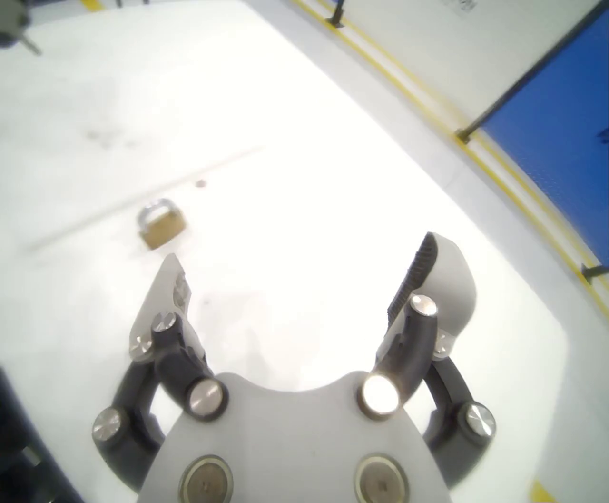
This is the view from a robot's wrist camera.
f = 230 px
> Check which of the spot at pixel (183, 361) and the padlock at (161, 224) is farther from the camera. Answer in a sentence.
From the camera's viewpoint, the farther of the spot at pixel (183, 361) and the padlock at (161, 224) is the padlock at (161, 224).
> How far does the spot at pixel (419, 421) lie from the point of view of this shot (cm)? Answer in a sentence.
From the lens, the spot at pixel (419, 421) is about 24.6 cm away.
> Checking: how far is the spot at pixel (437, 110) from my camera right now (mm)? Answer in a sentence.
Looking through the camera, the spot at pixel (437, 110) is about 1715 mm away.
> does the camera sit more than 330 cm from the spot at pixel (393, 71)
no
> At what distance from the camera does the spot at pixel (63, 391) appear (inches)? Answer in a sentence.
From where the picture was taken, the spot at pixel (63, 391) is about 6.8 in away.
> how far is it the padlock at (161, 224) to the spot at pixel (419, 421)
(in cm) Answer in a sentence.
The Euclidean distance from the padlock at (161, 224) to the spot at pixel (419, 421) measures 35.2 cm.
